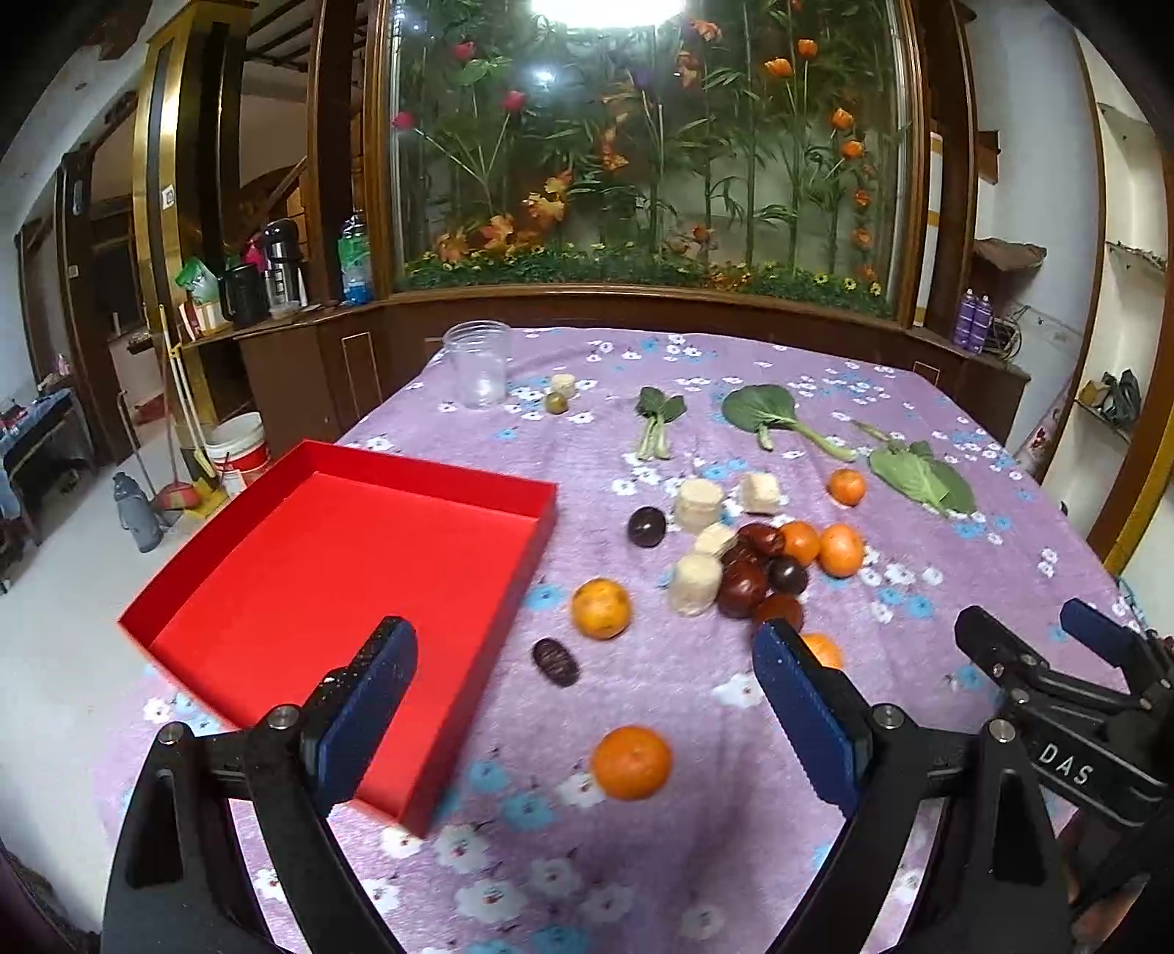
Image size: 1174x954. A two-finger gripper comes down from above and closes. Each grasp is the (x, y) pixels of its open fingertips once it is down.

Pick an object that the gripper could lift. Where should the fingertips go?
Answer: [[622, 513], [669, 556]]

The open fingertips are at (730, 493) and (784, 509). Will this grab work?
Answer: Yes

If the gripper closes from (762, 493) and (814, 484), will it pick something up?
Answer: No

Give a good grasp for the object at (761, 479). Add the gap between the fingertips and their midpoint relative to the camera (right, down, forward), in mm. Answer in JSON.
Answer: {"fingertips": [[725, 508], [787, 498]], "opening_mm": 60, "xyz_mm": [135, 7, 337]}

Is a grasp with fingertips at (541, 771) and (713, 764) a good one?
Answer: Yes

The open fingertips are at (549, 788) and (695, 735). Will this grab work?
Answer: Yes

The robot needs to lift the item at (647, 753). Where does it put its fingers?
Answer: [[568, 755], [690, 782]]

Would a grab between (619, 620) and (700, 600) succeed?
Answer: No

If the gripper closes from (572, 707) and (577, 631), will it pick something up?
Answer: No

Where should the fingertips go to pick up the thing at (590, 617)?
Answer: [[553, 616], [648, 621]]

